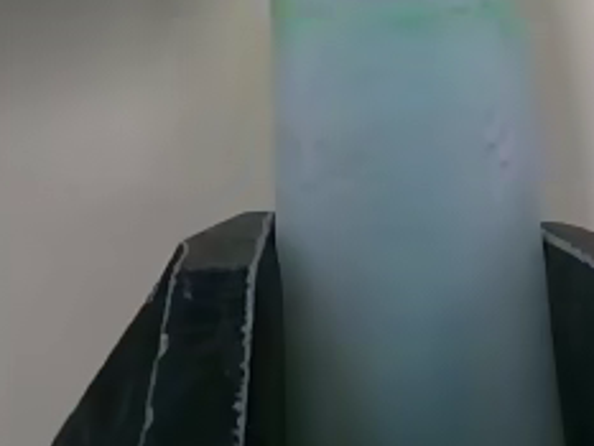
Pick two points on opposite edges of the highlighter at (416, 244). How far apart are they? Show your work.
Physical size ≈ 2.3 cm
Edge pixels: (276, 248), (541, 241)
Size in pixels = sqrt((541 - 276)^2 + (248 - 241)^2) = 265 px
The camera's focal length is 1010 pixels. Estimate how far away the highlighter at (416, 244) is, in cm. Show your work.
Depth = focal length * physical size / size in pixels = 1010 * 2.3 / 265 = 8.8 cm
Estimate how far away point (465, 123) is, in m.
0.09
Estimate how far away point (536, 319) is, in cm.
8.3
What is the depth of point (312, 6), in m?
0.10
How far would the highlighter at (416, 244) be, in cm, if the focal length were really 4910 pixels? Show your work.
Depth = focal length * physical size / size in pixels = 4910 * 2.3 / 265 = 42.6 cm
